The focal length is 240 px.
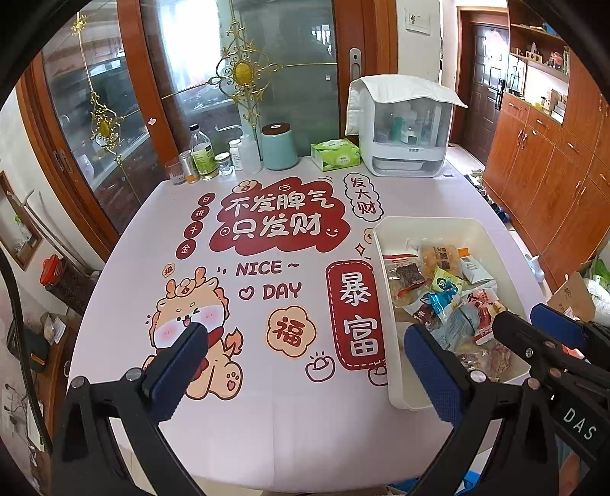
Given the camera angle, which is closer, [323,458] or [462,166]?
[323,458]

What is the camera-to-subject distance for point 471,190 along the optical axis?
580 millimetres

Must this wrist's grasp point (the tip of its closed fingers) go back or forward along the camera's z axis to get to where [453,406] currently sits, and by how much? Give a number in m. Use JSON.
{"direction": "back", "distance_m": 0.073}

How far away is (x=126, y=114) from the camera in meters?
0.59

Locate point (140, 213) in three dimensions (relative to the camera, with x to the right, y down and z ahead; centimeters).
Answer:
(-56.8, -15.9, 66.1)

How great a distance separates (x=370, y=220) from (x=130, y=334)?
590mm

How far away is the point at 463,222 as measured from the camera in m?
0.39

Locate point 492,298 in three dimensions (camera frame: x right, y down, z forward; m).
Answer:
(0.305, 0.065, 0.284)

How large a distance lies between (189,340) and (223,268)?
397 mm

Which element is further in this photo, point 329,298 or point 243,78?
point 243,78

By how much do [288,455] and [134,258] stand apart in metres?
0.58

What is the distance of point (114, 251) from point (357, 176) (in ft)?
2.56

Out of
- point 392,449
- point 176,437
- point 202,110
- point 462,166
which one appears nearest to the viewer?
point 392,449

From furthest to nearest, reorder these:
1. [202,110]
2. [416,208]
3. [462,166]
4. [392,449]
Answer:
[462,166], [202,110], [416,208], [392,449]

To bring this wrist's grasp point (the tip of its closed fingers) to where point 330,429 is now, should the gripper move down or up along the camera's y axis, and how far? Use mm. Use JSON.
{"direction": "down", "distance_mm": 204}

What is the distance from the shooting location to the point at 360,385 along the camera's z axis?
30.1 centimetres

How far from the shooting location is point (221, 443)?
25.2 cm

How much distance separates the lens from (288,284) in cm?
43.0

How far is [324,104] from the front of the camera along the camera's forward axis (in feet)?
2.14

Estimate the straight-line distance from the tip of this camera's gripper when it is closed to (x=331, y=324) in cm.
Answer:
25.6

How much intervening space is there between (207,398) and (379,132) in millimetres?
692

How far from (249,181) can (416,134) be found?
20.36 inches

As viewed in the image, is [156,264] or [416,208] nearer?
[156,264]

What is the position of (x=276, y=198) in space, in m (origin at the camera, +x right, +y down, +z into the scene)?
(-0.073, -0.161, 0.610)

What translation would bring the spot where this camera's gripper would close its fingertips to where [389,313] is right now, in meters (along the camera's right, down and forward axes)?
(0.114, 0.039, 0.163)

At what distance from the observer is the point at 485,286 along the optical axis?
308 millimetres

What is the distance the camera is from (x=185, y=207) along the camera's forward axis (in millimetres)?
636
